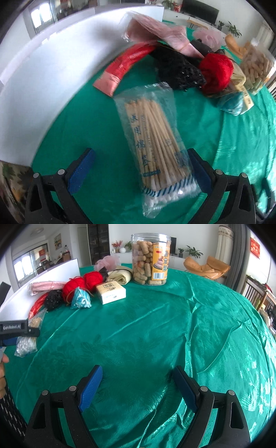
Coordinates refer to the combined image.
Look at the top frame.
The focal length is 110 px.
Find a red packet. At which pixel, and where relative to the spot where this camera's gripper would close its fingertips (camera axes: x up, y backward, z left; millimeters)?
(126, 65), offset (108, -4, 18)

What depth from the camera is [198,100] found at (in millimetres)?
147

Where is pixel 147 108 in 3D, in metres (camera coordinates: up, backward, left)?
(0.010, -0.112, -0.009)

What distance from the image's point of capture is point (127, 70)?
13.9 centimetres

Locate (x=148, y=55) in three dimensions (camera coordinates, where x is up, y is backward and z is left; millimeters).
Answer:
(125, -186, -17)

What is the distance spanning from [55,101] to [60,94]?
1.2cm

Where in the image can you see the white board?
[43, 69]

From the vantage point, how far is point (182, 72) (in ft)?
0.39

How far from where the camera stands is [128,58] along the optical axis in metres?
0.13

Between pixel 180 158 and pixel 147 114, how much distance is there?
5.4cm

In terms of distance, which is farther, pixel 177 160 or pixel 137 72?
pixel 137 72

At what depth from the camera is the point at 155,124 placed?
10.4 cm

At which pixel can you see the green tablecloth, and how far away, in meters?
[215, 138], 0.122 meters

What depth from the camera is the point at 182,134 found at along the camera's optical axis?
0.12 metres

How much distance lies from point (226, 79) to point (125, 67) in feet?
0.49

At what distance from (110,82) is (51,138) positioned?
0.12 metres

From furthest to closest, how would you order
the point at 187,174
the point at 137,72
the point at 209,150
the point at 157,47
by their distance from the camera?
the point at 137,72
the point at 157,47
the point at 209,150
the point at 187,174

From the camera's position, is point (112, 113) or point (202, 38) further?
point (202, 38)

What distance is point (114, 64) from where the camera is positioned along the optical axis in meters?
0.13

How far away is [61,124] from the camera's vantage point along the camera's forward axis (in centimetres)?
12.3
